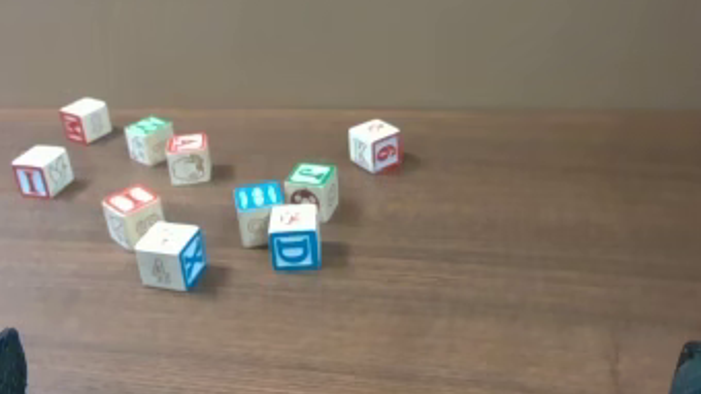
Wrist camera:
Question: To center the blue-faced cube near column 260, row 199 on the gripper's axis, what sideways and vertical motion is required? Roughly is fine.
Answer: left: 2 inches, then down: 6 inches

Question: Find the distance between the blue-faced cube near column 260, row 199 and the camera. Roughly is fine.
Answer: 17 inches

